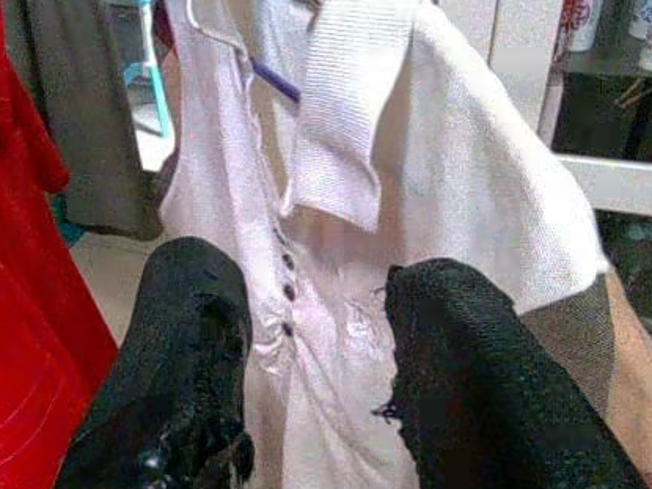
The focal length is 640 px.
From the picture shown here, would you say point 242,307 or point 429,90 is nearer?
point 242,307

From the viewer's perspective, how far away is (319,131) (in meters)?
0.245

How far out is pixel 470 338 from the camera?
0.258 ft

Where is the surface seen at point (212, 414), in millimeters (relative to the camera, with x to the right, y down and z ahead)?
(-13, 20, 74)

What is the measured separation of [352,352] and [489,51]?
16.39 inches

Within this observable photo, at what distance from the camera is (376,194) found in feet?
0.802

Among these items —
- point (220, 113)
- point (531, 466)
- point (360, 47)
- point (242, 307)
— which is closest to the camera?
point (531, 466)

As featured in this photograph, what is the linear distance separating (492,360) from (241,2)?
0.942ft

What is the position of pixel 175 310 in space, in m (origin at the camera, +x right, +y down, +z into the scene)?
(-0.019, 0.008, 0.080)

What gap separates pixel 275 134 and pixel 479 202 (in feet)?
0.526

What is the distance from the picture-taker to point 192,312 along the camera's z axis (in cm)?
8.0

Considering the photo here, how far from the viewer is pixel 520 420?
0.068m

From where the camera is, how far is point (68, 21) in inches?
41.86

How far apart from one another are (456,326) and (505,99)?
159 mm

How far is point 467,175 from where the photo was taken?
0.232 meters

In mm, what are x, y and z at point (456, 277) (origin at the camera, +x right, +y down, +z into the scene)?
(18, 4, 92)

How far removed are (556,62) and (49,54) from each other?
86.4 centimetres

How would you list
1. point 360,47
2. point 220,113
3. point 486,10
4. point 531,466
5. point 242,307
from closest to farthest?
point 531,466, point 242,307, point 360,47, point 220,113, point 486,10

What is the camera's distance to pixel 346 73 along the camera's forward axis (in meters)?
0.229

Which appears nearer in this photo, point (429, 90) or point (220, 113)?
point (429, 90)

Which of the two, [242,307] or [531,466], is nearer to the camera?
[531,466]

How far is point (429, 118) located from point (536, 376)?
17.5cm

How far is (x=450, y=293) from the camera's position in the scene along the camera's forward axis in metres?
0.087
